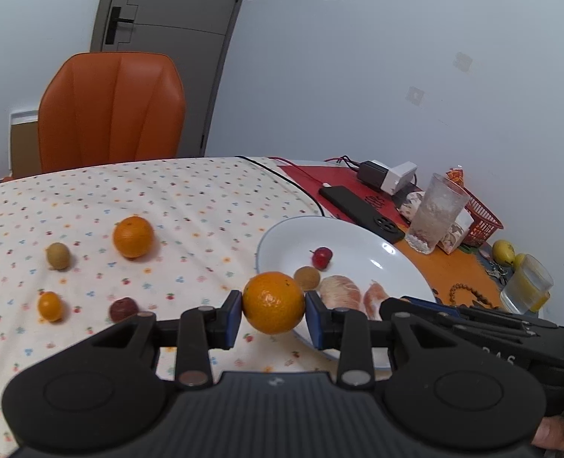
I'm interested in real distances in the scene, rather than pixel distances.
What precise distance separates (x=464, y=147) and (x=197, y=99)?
166.8 centimetres

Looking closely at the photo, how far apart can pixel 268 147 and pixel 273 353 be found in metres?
1.29

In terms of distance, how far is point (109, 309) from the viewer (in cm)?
18.4

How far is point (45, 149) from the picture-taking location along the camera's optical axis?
1.875 ft

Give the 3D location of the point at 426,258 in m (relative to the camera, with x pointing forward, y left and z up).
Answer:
(0.441, -0.254, -0.051)

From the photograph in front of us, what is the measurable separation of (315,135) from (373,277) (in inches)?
36.13

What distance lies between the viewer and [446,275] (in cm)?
41.4

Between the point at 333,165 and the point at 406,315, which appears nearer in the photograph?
the point at 406,315

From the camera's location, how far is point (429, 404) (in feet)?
0.15

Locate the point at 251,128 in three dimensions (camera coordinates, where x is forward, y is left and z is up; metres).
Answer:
(1.487, 0.170, 0.567)

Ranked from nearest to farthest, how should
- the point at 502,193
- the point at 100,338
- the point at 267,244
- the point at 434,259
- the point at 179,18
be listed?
the point at 100,338 < the point at 267,244 < the point at 434,259 < the point at 502,193 < the point at 179,18

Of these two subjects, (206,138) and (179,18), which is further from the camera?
(206,138)

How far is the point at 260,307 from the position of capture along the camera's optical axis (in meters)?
0.14

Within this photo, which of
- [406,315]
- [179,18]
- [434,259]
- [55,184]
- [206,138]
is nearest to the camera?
[406,315]

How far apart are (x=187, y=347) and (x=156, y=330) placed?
0.03 metres

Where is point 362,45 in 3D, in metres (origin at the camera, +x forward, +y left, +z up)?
(0.843, -0.305, 0.688)

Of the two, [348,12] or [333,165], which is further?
[348,12]

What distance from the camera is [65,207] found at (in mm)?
272

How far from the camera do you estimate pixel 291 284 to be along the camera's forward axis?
5.86 inches

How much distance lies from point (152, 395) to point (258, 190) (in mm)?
412

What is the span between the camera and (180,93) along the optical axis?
0.74 metres

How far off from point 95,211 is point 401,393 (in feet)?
1.16

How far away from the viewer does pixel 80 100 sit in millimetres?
618
